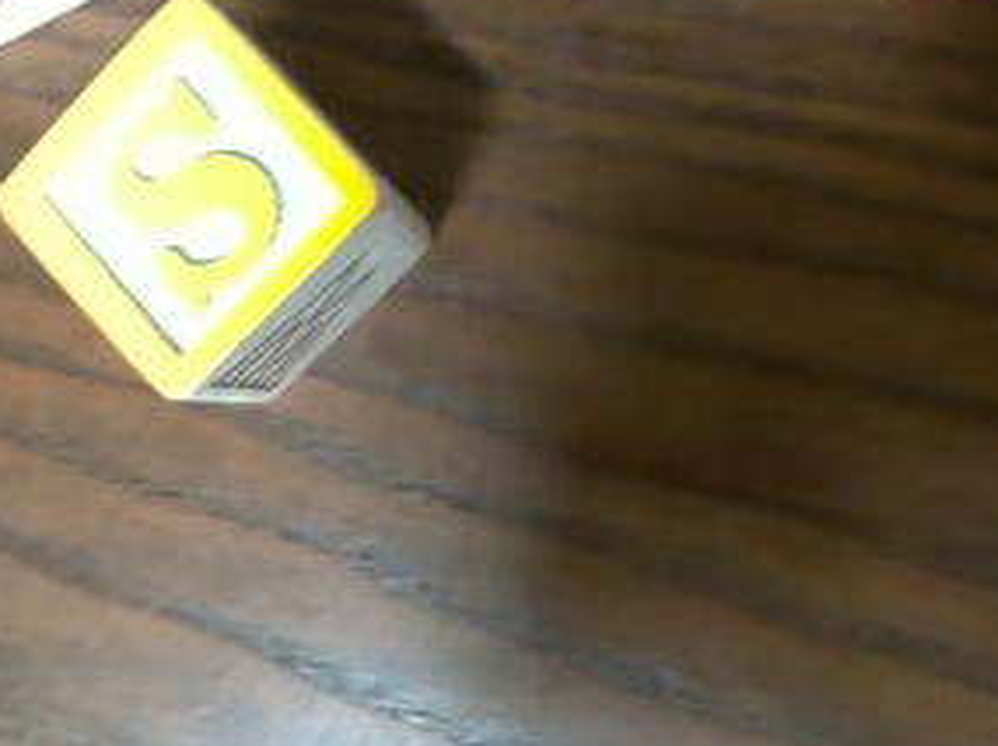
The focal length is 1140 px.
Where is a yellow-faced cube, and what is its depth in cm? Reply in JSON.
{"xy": [201, 208], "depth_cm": 11.2}
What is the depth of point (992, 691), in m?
0.127
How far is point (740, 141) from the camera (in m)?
0.129
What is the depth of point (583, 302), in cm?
13.4
